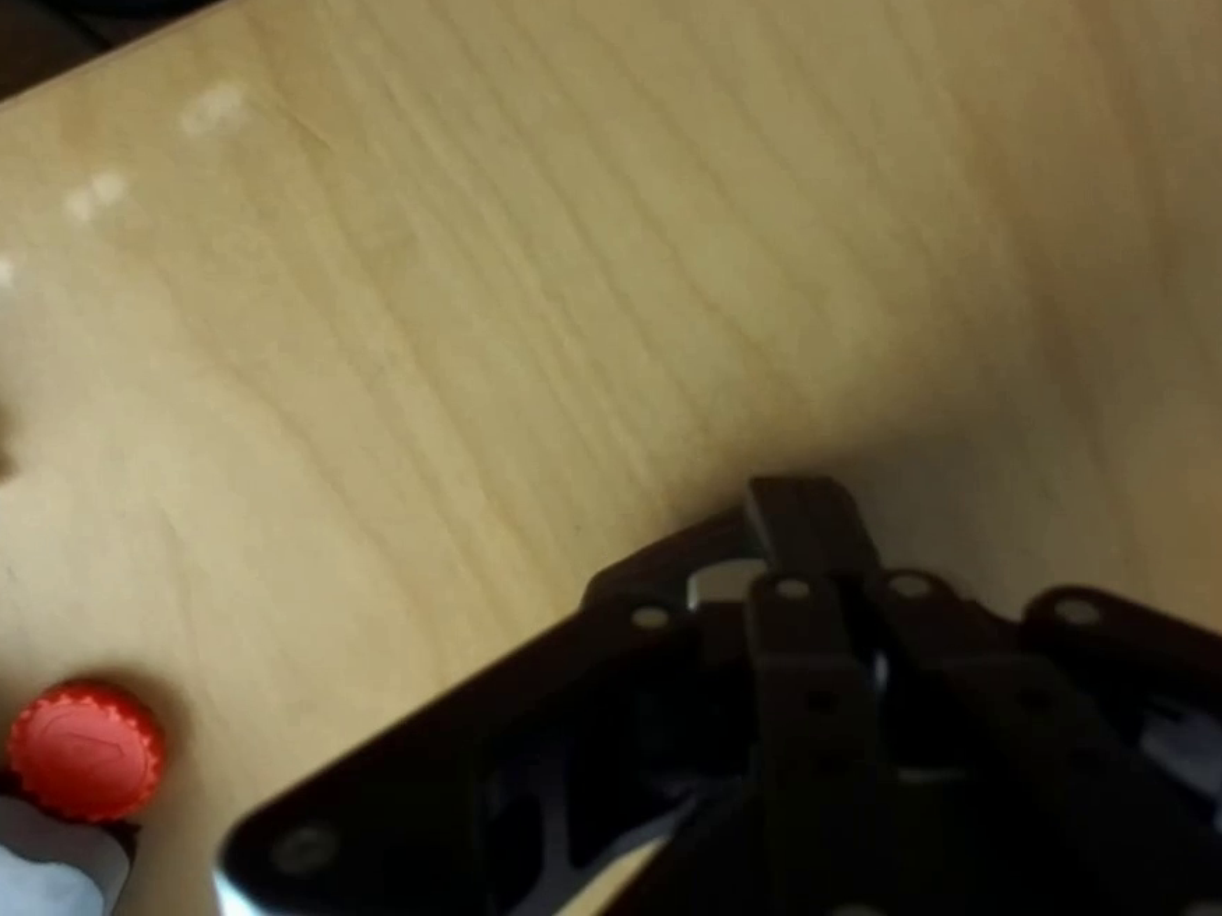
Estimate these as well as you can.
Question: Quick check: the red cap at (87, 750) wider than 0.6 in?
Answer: Yes.

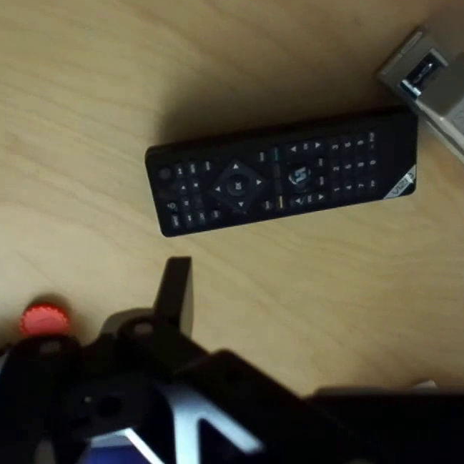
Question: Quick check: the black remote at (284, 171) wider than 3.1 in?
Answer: No.

